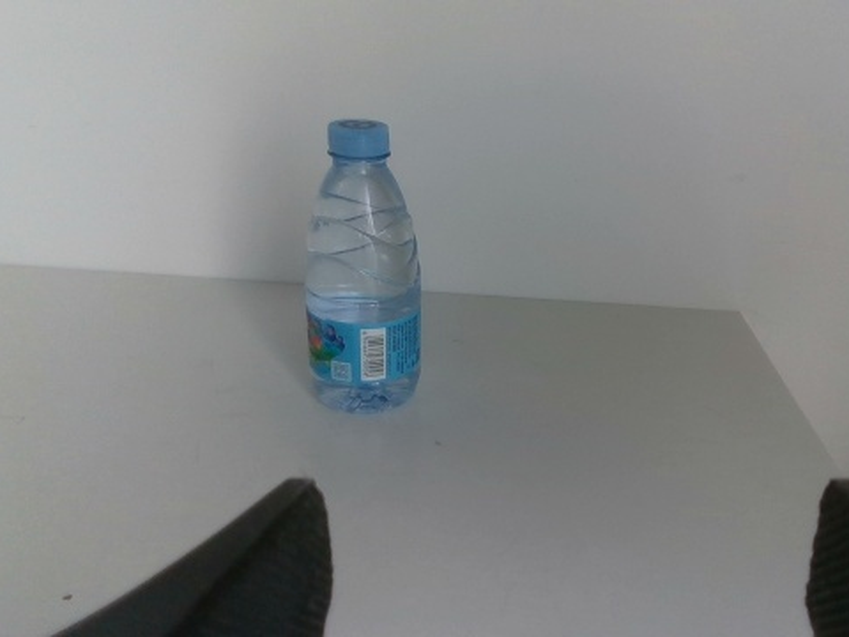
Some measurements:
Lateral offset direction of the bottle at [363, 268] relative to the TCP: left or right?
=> left
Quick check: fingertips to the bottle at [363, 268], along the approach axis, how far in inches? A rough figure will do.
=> 13
